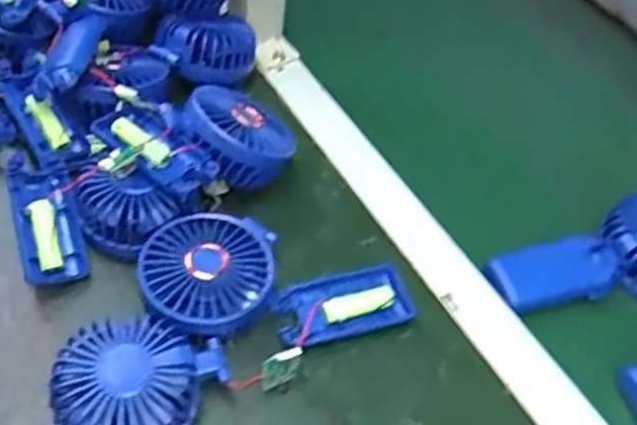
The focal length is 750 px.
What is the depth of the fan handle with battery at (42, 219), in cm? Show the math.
Opposite edges: (21, 152), (47, 285)
Actual size ≈ 9.4 cm
Size in the image = √((47 − 21)² + (285 − 152)²) = 136 px
Distance from the camera = focal length × actual size / size in the image = 750 × 9.4 / 136 = 51.8 cm
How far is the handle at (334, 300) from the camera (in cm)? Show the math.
Opposite edges: (278, 330), (411, 299)
Actual size ≈ 9.4 cm
Size in the image = √((411 − 278)² + (330 − 299)²) = 137 px
Distance from the camera = focal length × actual size / size in the image = 750 × 9.4 / 137 = 51.5 cm
